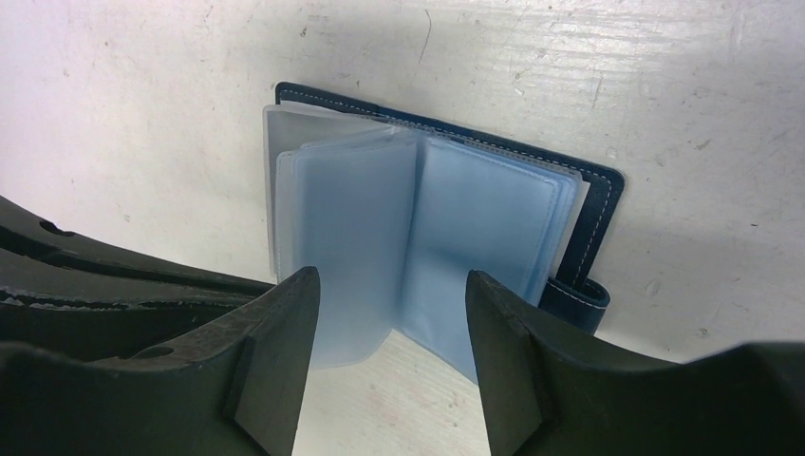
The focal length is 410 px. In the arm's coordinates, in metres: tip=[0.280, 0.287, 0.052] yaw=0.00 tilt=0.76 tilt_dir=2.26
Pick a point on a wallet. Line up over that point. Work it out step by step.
Wallet: pixel (415, 201)
Spot straight below the gripper: (436, 246)
Error right in the image ~ -0.010 m
Error up in the image ~ 0.019 m
Image right, in the arm's axes = (cos(yaw), sin(yaw)) = (cos(0.00), sin(0.00)) = (1.000, 0.000)
Image up, in the arm's axes = (-sin(yaw), cos(yaw)) = (0.000, 1.000)
Move = error right * image right + error up * image up = -0.010 * (1.000, 0.000) + 0.019 * (0.000, 1.000) = (-0.010, 0.019) m
Goal = tip + move = (0.280, 0.287) + (-0.010, 0.019) = (0.270, 0.306) m
Distance to move = sqrt((-0.010)**2 + 0.019**2) = 0.021 m
Lined up to begin with (within 0.02 m)? 0.021 >= 0.02, so no
